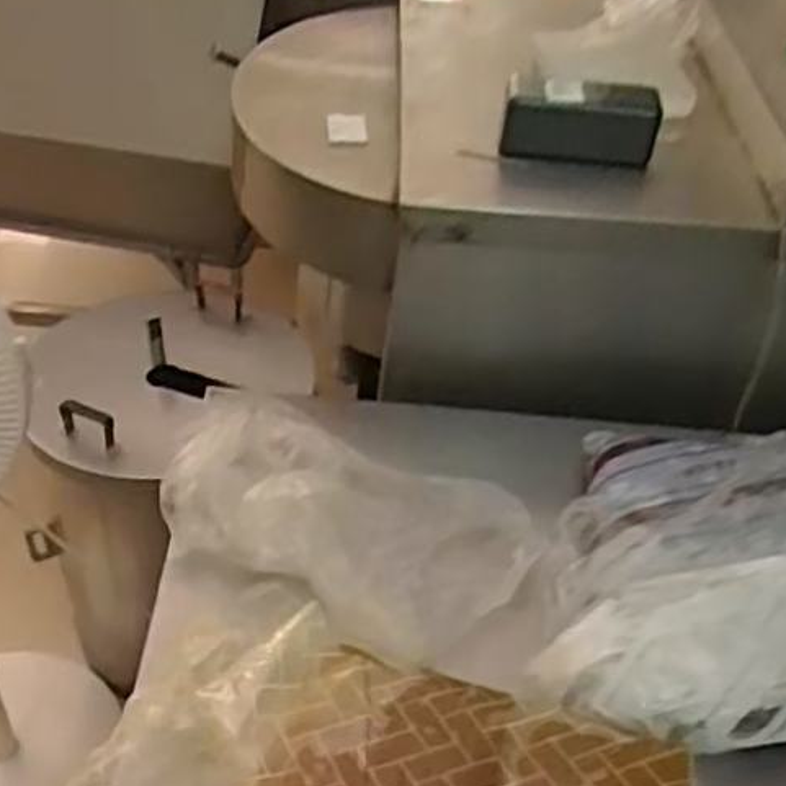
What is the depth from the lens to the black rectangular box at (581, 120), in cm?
88.3
